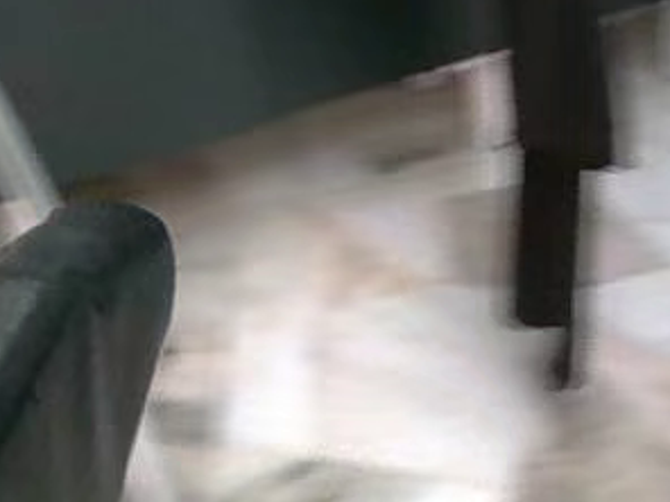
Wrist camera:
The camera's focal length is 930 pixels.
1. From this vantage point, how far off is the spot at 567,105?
Along the camera's viewing axis, the spot at 567,105 is 32.1 inches out.
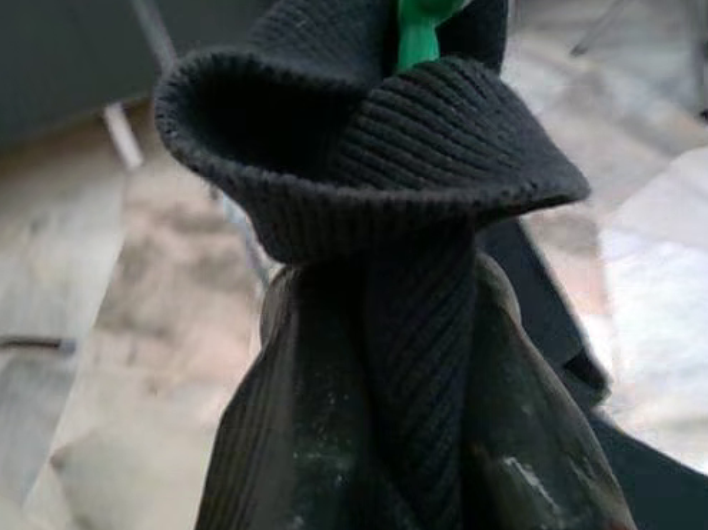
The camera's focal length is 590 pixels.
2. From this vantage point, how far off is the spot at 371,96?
Along the camera's viewing axis, the spot at 371,96 is 2.5 inches out.
